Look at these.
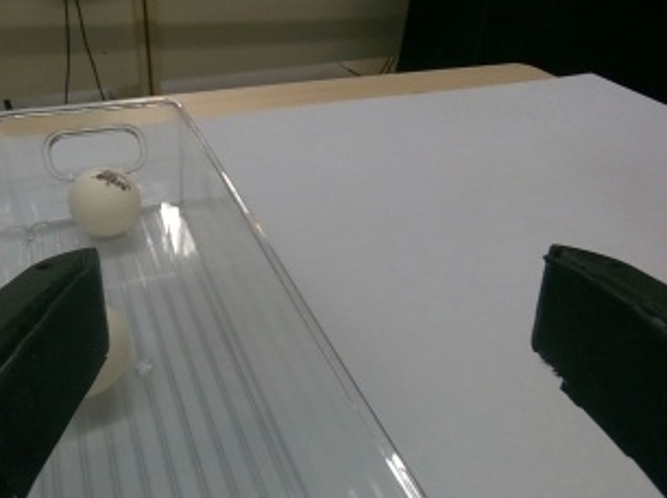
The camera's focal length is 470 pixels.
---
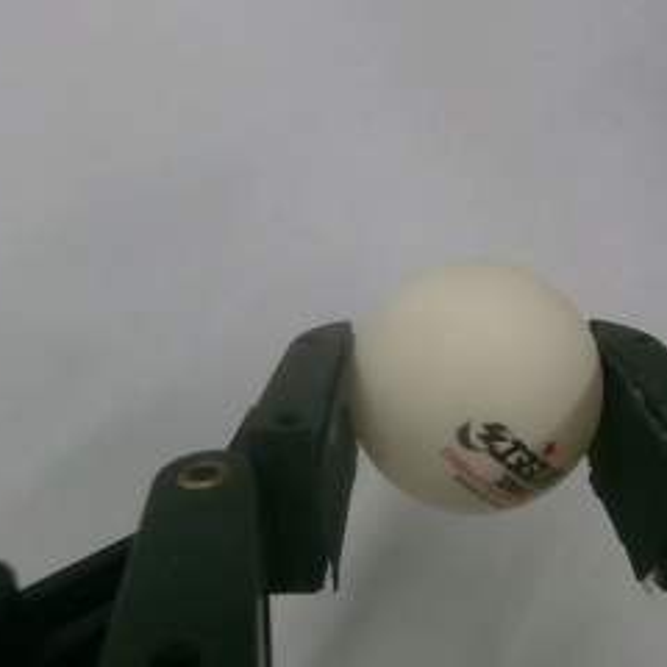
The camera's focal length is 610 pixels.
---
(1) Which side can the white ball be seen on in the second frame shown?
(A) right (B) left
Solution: A
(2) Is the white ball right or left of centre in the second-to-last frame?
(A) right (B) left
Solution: B
